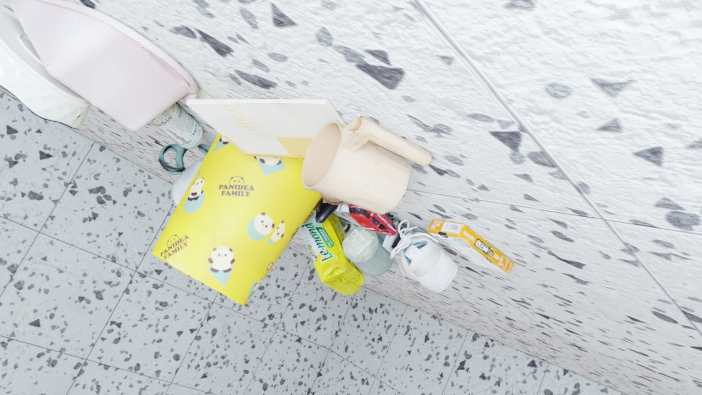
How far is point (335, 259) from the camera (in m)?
1.094
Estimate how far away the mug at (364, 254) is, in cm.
106.0
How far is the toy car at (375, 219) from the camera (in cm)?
94.5
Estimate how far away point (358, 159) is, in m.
0.547
